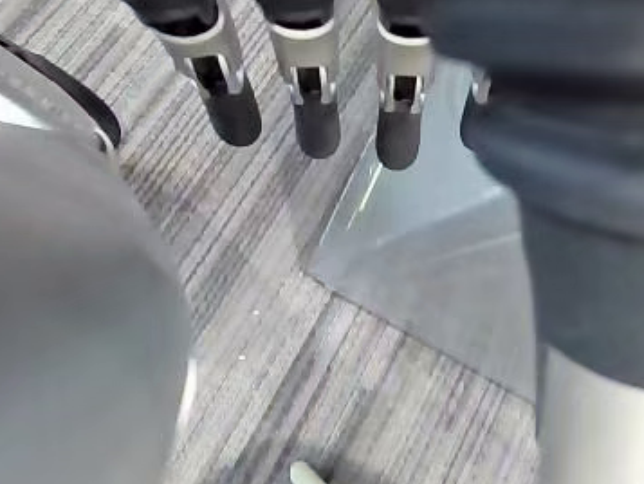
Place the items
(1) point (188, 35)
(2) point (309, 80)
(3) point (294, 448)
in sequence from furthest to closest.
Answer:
(3) point (294, 448)
(2) point (309, 80)
(1) point (188, 35)

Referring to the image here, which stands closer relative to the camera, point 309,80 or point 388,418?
point 309,80

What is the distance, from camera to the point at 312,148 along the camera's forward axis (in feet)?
0.66

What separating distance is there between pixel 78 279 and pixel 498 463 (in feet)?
1.99

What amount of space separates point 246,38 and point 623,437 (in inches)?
25.70

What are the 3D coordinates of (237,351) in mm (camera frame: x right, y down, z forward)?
(-88, 116, 594)

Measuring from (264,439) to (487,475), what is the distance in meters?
0.28

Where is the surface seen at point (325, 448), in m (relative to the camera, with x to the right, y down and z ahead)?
(0.005, 0.228, 0.603)

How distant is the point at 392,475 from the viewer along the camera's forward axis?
61.8 centimetres

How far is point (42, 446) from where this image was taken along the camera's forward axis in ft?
0.56

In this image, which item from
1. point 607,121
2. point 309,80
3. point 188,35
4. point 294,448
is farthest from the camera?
point 294,448

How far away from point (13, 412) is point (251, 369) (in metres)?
0.44

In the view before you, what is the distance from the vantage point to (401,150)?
0.590ft

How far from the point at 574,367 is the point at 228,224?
22.28 inches

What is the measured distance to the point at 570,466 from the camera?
0.07 meters

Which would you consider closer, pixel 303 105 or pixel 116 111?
pixel 303 105

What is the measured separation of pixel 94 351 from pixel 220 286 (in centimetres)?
40.6

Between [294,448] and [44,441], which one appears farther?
[294,448]

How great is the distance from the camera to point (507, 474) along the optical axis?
0.66 meters

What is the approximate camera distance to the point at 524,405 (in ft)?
2.23

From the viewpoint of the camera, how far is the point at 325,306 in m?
0.63

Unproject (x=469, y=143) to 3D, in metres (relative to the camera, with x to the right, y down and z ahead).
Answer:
(0.019, -0.013, 0.069)

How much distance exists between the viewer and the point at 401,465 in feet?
2.04
